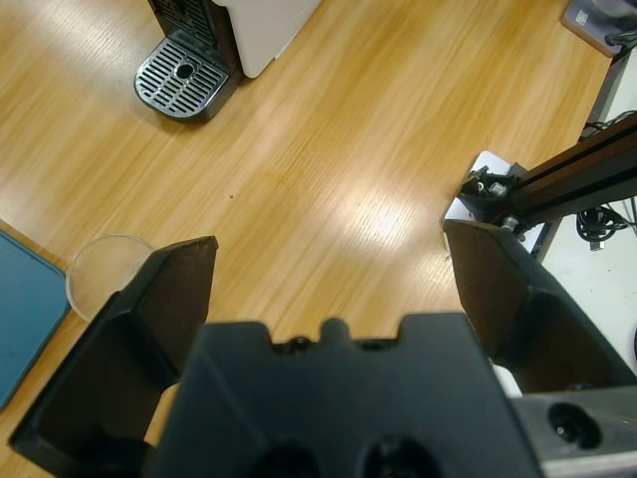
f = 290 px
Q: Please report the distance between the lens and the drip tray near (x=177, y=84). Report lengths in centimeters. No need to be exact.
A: 31 cm
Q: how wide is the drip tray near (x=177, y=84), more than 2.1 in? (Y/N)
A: Y
